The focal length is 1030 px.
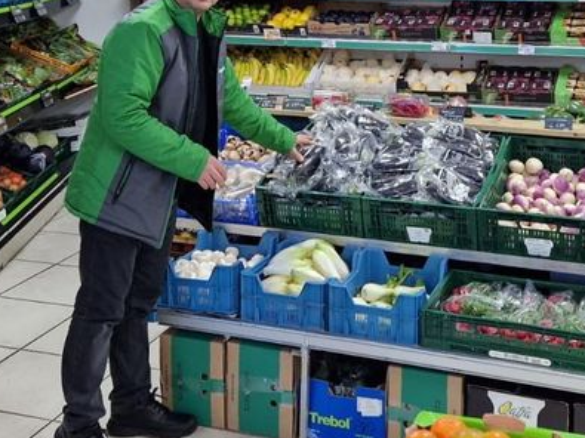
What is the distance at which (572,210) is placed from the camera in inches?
152

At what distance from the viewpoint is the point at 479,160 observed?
4.16 meters

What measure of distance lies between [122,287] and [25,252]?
2980mm

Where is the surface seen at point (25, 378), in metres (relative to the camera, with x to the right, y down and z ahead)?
(-1.16, 0.69, 4.61)

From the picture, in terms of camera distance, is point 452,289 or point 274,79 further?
point 274,79

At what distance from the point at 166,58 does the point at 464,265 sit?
5.57 ft

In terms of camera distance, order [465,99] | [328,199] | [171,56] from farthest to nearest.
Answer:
[465,99]
[328,199]
[171,56]

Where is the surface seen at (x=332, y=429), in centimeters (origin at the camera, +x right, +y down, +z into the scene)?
(15, 79, 398)

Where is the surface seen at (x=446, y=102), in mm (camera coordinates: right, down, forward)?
(954, -722, 6346)

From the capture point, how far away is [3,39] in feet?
23.0

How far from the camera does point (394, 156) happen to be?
13.5ft

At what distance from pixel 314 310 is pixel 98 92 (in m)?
1.15

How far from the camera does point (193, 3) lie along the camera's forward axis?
11.3 feet

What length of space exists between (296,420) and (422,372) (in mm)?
543

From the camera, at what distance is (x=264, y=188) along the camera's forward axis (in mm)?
4183

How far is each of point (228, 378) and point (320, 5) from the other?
364cm

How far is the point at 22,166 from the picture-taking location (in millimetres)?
6659

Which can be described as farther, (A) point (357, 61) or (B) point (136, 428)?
(A) point (357, 61)

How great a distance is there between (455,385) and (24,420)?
1.71 meters

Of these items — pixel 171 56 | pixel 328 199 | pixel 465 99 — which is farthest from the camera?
pixel 465 99

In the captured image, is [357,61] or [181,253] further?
[357,61]

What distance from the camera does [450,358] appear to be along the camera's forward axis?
12.0 ft

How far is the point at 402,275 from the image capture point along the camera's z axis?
401 cm
